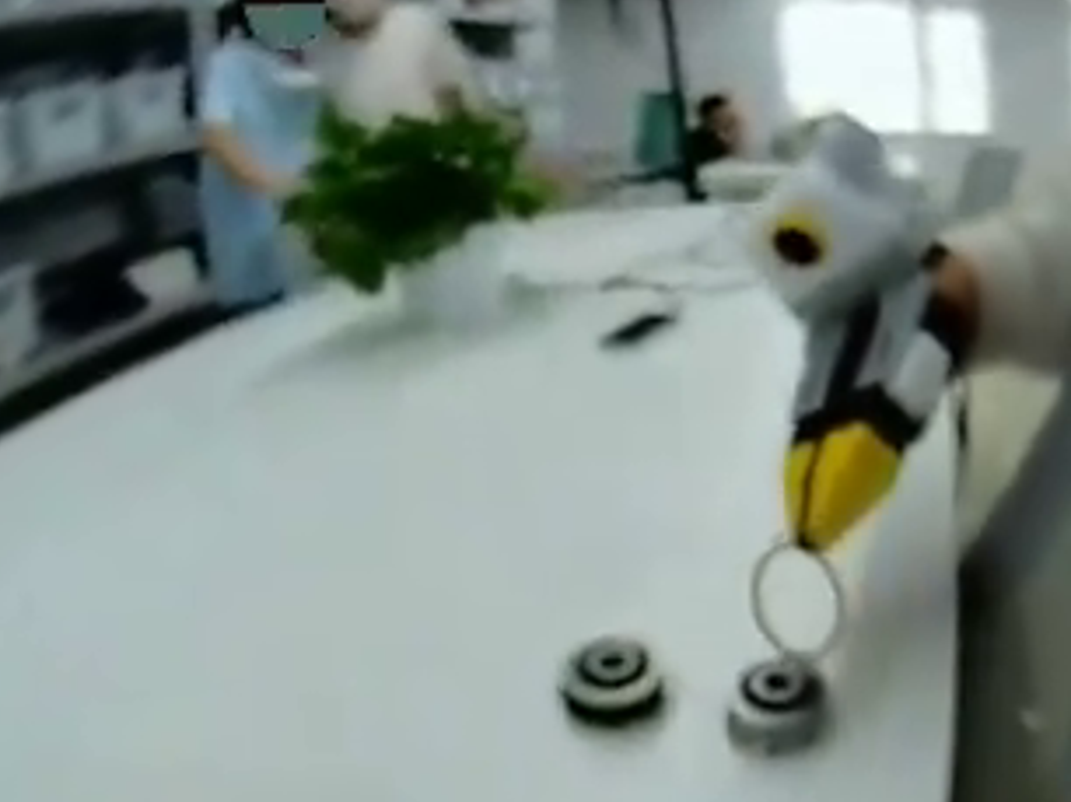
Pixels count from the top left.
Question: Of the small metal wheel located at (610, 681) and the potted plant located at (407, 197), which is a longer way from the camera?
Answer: potted plant

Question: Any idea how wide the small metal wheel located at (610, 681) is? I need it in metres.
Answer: 0.041

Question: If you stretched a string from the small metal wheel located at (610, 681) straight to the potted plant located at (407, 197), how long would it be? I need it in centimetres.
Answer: 71.5

